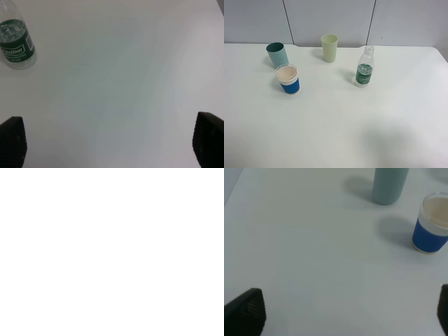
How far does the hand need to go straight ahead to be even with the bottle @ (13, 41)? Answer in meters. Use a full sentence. Depth-wise, along the approach, the bottle @ (13, 41) lies in front of the fingers by 0.260 m.
